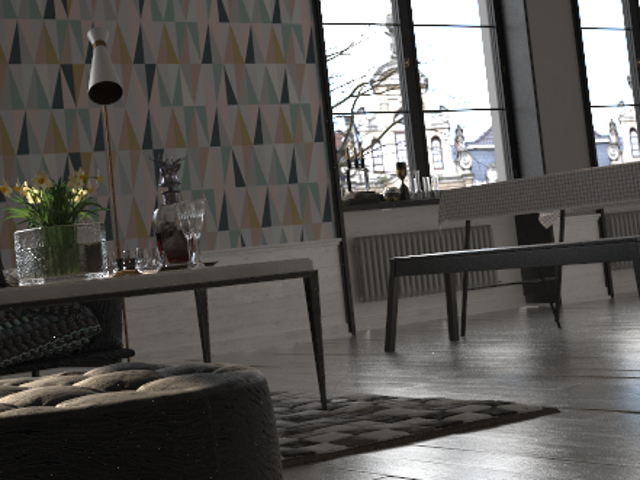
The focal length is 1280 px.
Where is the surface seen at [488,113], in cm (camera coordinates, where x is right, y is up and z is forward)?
(667, 505, 5148)

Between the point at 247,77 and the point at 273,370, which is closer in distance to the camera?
the point at 273,370

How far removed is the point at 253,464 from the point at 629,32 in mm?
8565

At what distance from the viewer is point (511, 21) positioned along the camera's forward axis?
9039mm

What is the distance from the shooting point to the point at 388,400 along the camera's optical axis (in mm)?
4139

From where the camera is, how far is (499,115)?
9121mm

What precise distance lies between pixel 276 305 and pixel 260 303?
113 mm

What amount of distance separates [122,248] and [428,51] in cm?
4382

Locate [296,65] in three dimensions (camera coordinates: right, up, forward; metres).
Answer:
(-0.14, 1.06, 7.80)

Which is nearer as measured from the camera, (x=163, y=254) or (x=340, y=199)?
(x=163, y=254)

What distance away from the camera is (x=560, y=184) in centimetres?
621

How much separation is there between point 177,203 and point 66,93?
2.80 meters

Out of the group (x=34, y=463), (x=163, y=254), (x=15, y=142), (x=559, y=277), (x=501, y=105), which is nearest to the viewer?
(x=34, y=463)

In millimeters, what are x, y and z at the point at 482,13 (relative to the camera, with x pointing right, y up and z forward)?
(1170, 1637, 9293)

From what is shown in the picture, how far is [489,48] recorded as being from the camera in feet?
30.4

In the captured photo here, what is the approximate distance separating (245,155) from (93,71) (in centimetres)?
179

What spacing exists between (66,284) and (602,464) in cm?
157

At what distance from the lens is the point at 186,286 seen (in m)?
3.84

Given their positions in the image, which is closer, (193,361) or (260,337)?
(193,361)

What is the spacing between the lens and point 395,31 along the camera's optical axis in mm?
8599

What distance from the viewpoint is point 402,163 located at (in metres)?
8.32

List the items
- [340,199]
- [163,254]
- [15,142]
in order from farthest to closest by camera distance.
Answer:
[340,199], [15,142], [163,254]

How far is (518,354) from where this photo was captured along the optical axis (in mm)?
5622
